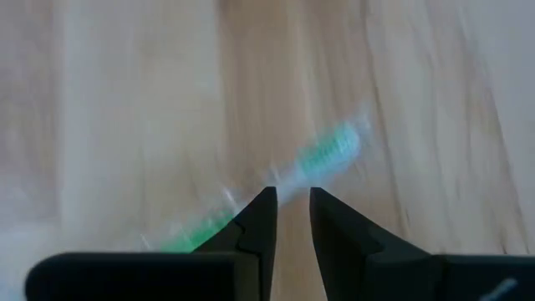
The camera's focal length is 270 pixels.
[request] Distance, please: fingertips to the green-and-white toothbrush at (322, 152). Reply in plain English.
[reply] Distance from the fingertips to the green-and-white toothbrush at (322, 152): 3.3 cm.
